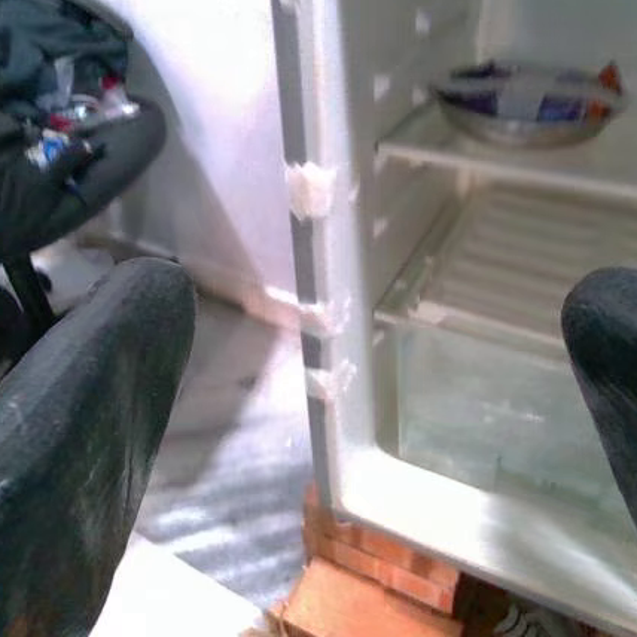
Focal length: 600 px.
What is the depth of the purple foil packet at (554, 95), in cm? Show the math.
Physical span ≈ 14.7 cm
Opposite edges: (443, 83), (616, 103)
Span in the image = √((616 - 443)² + (103 - 83)²) = 174 px
Depth = focal length × physical span / span in the image = 600 × 14.7 / 174 = 50.7 cm
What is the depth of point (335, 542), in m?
0.768
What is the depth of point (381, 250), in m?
0.544
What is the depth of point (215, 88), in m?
1.008
